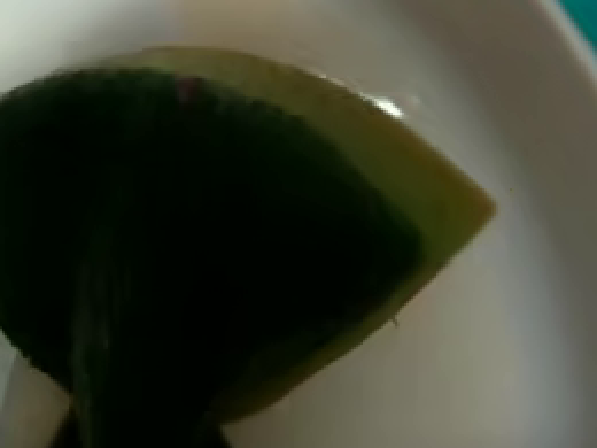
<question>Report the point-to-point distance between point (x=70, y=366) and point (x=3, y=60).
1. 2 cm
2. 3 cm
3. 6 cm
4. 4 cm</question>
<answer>4</answer>
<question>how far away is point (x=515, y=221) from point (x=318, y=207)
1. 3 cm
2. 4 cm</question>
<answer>1</answer>
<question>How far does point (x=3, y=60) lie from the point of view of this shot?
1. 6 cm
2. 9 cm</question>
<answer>2</answer>
